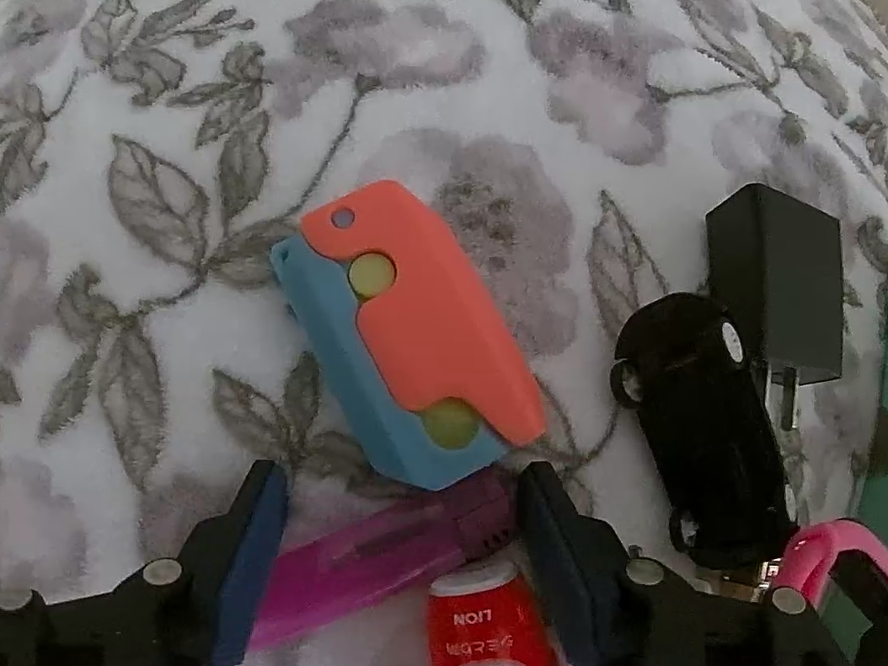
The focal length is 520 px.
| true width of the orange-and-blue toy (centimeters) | 4.2 |
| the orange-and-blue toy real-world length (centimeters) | 6.9 |
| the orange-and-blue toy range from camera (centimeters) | 11.1 |
